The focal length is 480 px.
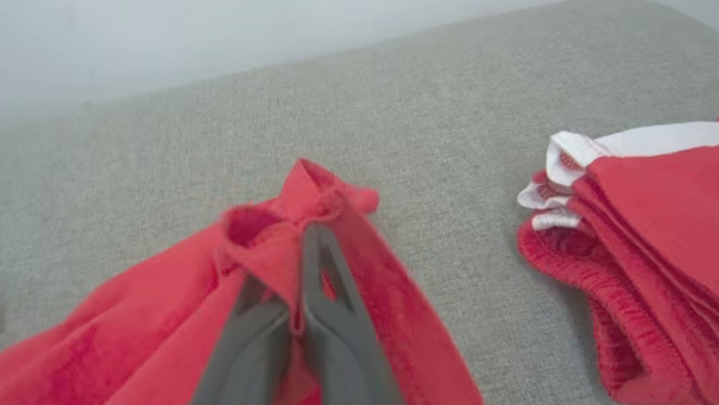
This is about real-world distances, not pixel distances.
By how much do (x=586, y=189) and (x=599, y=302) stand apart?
0.043 meters

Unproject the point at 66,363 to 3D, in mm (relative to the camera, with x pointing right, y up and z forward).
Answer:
(-112, -61, 169)

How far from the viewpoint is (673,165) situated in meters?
0.203

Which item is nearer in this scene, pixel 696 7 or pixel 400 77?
pixel 400 77

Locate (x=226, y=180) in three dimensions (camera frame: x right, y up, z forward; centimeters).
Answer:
(-7.4, 1.2, 26.0)

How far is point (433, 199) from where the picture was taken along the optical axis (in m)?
0.243

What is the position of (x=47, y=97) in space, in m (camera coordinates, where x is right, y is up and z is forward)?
(-0.317, 0.108, 0.461)

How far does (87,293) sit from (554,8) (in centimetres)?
37.8

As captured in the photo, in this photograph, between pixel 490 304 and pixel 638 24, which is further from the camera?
pixel 638 24

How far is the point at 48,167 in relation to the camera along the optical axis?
0.915ft

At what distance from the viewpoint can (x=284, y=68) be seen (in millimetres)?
344

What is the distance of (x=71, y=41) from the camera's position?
430 mm

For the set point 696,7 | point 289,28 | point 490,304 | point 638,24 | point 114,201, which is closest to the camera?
point 490,304

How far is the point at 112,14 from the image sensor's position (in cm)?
42.3

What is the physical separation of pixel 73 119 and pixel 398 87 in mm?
221

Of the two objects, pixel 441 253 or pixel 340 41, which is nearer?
pixel 441 253

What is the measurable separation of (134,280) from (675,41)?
373mm

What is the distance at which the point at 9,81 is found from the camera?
0.439 meters

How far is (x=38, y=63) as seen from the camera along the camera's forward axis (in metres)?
0.435

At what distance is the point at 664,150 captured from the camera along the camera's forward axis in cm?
20.9

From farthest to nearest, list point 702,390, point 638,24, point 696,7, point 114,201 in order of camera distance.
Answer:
point 696,7 > point 638,24 > point 114,201 > point 702,390

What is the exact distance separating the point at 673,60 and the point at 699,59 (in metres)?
0.018

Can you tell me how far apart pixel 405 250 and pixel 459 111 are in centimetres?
10.6
